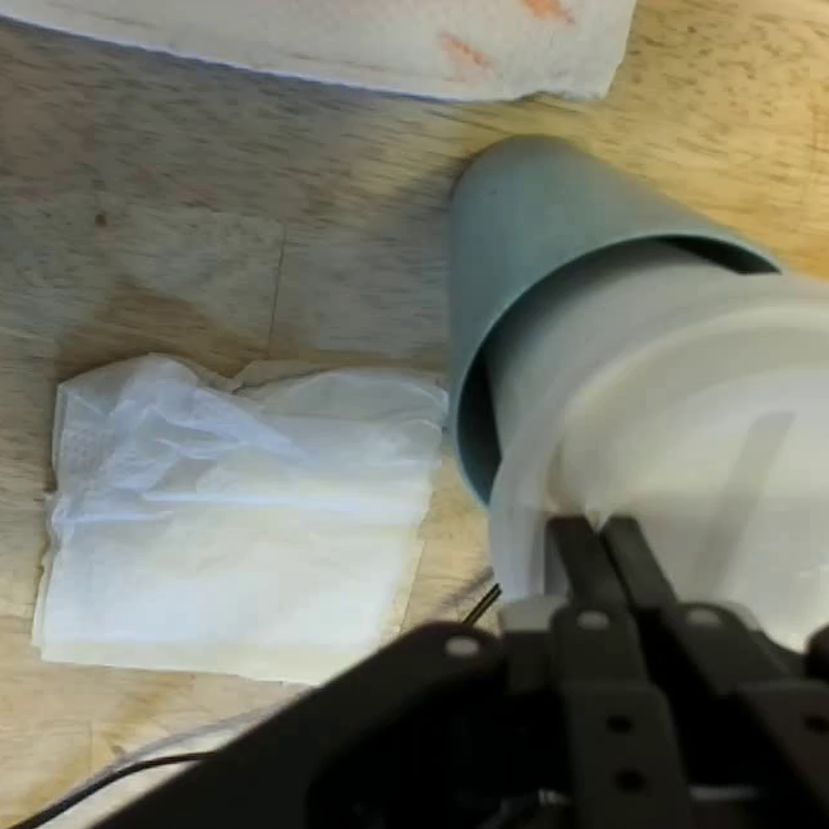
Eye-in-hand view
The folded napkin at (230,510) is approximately 146mm in width.
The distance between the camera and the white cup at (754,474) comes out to 165mm.
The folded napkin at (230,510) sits 370mm from the camera.
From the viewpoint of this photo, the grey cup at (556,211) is 219mm away.
